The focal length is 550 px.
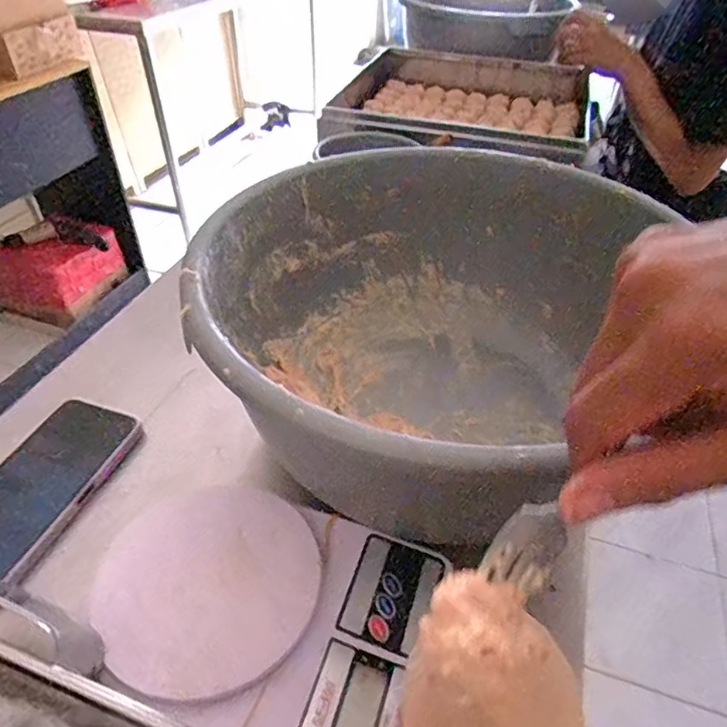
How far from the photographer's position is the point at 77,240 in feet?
5.577

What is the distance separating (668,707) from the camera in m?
1.061

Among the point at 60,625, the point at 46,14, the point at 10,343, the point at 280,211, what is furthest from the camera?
the point at 10,343

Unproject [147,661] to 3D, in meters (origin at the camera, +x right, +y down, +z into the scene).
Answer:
(-0.120, 0.165, 0.303)

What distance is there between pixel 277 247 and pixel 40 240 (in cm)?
148.1

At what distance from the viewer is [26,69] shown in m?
1.350

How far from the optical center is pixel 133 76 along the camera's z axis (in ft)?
6.766

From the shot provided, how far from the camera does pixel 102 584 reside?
13.16 inches

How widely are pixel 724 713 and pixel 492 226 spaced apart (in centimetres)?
111.4

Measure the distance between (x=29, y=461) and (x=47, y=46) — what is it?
4.577 feet

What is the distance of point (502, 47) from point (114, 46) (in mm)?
1578

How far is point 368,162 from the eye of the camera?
510 mm

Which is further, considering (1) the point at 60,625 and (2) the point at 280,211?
(2) the point at 280,211

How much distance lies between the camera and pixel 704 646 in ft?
3.632

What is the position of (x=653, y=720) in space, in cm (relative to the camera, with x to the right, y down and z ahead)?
(55.4, 68.1, 104.4)

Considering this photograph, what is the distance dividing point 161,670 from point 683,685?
46.64 inches

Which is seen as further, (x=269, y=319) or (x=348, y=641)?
(x=269, y=319)

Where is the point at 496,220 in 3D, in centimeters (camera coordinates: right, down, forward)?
(13.1, -14.1, 53.9)

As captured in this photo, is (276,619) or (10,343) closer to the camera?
(276,619)

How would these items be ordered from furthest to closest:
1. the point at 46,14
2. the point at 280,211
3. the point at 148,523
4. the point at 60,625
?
the point at 46,14 → the point at 280,211 → the point at 148,523 → the point at 60,625

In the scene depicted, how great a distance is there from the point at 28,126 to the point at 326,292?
1305 mm

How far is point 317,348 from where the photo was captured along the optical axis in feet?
1.781

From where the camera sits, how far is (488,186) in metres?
0.524
